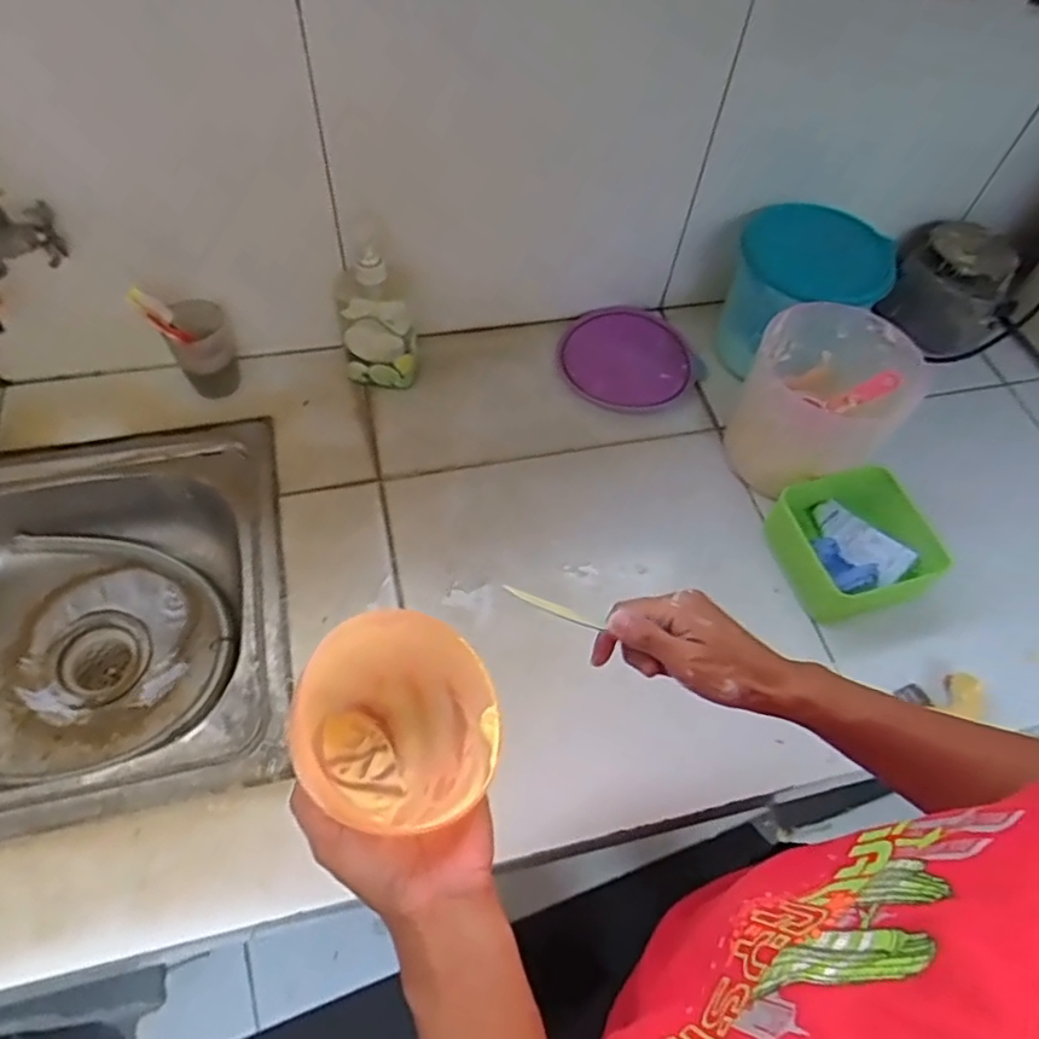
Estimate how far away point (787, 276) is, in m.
0.767
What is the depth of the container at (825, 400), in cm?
76.4
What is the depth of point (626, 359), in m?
0.868
